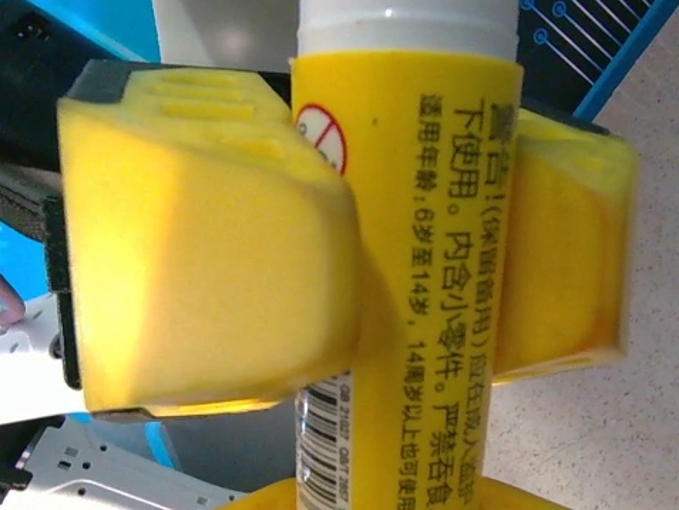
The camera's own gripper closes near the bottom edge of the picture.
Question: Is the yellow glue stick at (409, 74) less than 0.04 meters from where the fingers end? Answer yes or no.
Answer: no

